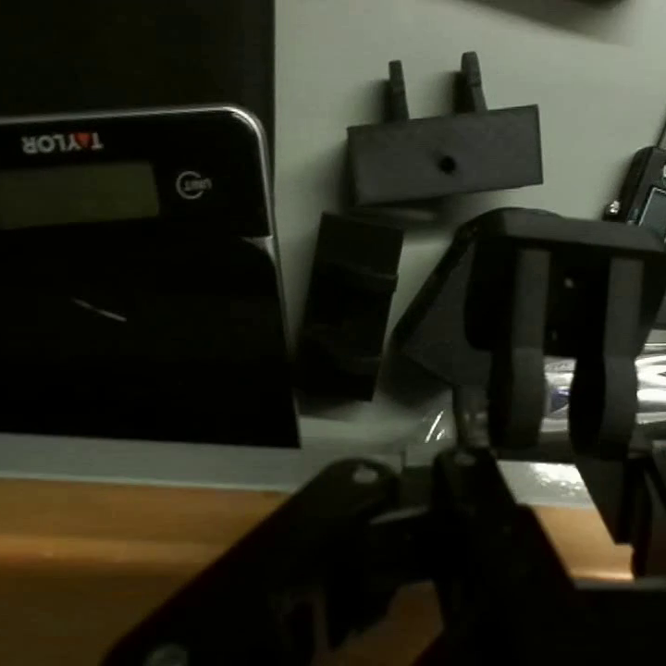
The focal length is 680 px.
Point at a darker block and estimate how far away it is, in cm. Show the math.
Pixel: (351, 305)
Edges: (306, 301), (388, 316)
Span in the image = √((388 - 306)² + (316 - 301)²) = 83 px
True span ≈ 3.5 cm
Distance = focal length × true span / span in the image = 680 × 3.5 / 83 = 28.7 cm
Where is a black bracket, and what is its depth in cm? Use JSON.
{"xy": [570, 235], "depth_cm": 13.5}
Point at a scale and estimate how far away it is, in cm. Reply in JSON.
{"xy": [67, 171], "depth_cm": 25.4}
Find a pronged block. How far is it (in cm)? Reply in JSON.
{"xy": [448, 153], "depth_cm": 26.5}
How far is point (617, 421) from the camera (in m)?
0.141
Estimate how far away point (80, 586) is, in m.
0.168
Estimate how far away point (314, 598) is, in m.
0.100
